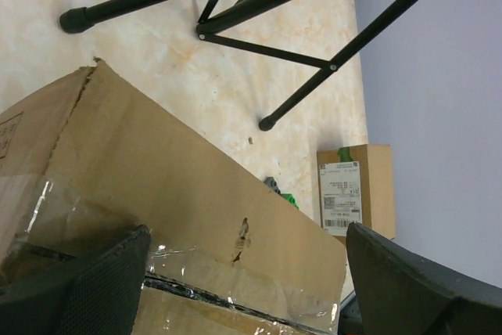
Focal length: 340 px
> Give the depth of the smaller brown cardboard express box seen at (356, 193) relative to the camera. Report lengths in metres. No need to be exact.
about 0.57 metres
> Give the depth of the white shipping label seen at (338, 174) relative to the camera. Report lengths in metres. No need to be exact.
about 0.59 metres
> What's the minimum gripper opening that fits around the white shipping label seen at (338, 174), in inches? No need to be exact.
about 3 inches
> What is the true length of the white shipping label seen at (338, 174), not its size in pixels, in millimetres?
about 128 millimetres
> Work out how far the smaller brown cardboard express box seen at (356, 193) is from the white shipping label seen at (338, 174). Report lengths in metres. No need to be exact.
about 0.05 metres
